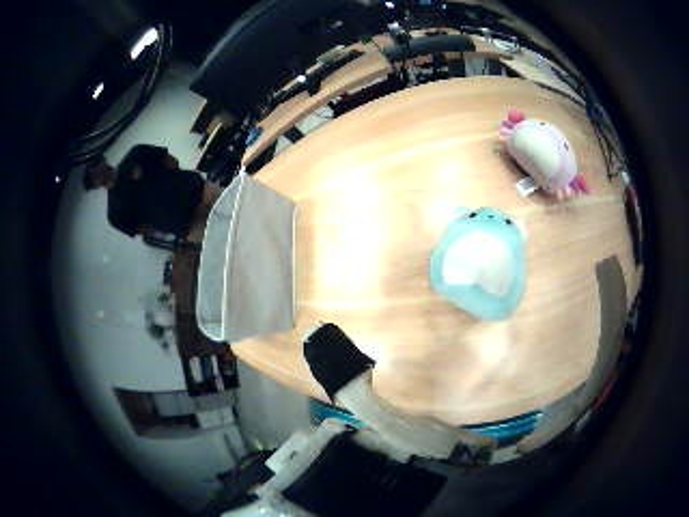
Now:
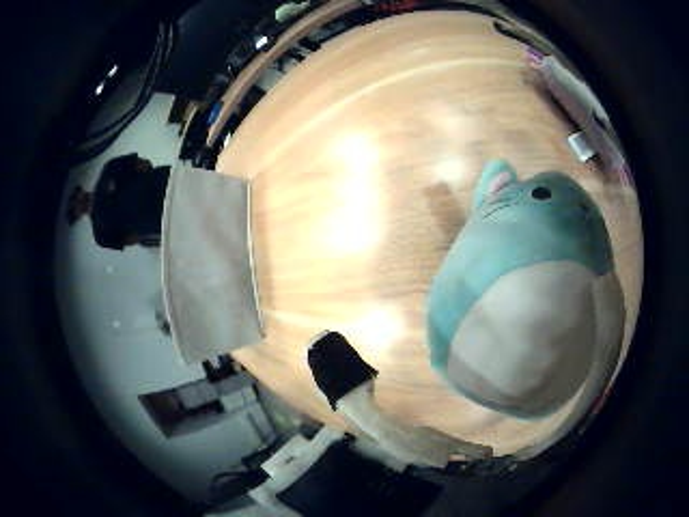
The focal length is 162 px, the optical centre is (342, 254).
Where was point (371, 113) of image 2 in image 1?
[398, 173]
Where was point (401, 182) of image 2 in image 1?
[414, 215]
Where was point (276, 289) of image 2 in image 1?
[317, 284]
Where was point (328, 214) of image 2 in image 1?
[368, 231]
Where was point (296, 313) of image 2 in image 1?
[334, 300]
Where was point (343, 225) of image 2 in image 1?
[378, 237]
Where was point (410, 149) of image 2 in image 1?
[419, 198]
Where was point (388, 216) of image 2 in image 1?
[406, 233]
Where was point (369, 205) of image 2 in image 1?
[395, 227]
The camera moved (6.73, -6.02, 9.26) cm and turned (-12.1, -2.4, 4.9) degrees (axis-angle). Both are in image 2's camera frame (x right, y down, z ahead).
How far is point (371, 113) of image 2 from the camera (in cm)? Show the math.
In image 1: (398, 173)
Lens distortion: too large to triangulate
Depth by eye ≈ 13.7 cm
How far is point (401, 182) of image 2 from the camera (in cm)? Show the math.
In image 1: (414, 215)
Lens distortion: too large to triangulate
Depth by eye ≈ 12.7 cm
